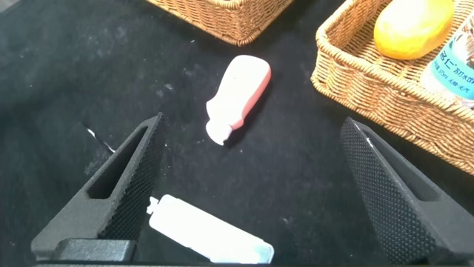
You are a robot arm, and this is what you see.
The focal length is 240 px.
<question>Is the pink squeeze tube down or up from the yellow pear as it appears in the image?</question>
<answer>down</answer>
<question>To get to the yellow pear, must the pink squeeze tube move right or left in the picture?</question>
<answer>right</answer>
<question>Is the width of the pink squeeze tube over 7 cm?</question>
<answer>nope</answer>
